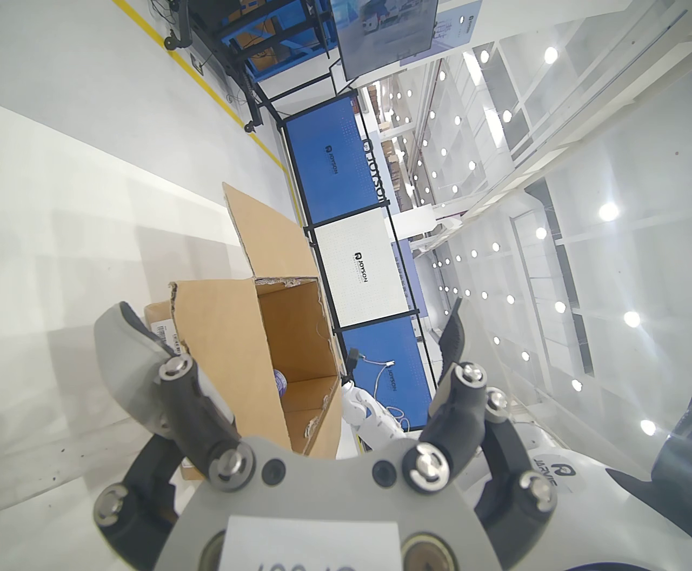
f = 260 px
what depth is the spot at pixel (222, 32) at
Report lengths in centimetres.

183.5

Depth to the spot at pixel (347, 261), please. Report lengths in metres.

3.334

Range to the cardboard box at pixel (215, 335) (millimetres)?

207

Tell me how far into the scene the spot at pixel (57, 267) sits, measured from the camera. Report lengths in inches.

9.4

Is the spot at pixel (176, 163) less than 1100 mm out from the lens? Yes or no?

No

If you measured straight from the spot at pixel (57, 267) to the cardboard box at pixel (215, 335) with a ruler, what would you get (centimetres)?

19.1

